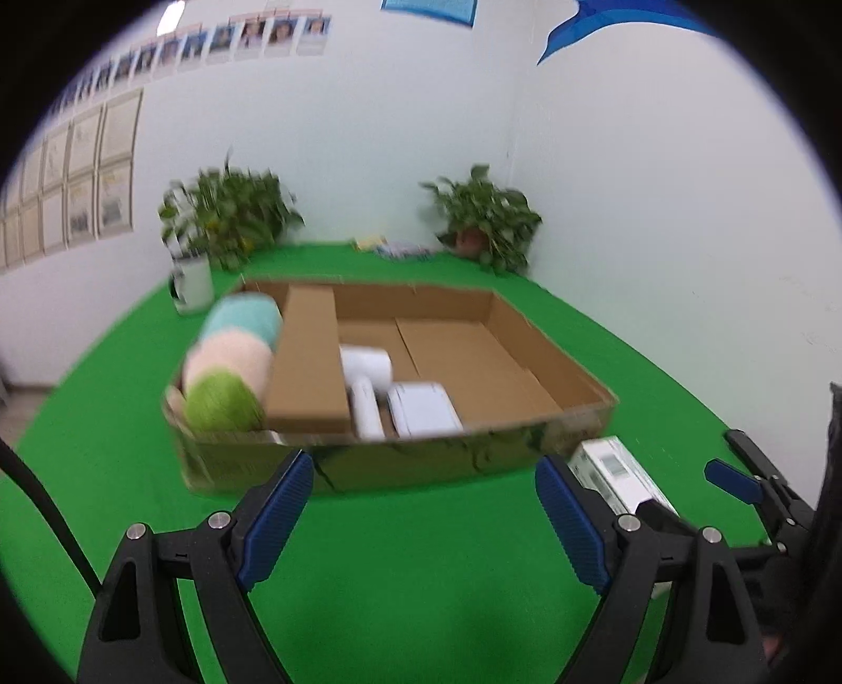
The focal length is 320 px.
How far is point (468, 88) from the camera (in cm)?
106.3
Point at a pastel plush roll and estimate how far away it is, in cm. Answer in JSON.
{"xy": [232, 357], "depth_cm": 22.4}
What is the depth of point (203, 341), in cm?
24.6
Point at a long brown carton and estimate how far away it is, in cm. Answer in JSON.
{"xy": [308, 357], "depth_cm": 26.8}
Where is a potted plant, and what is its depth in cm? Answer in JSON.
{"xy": [232, 220], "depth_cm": 84.6}
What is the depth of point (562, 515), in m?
0.084
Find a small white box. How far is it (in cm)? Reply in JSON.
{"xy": [424, 408], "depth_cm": 34.0}
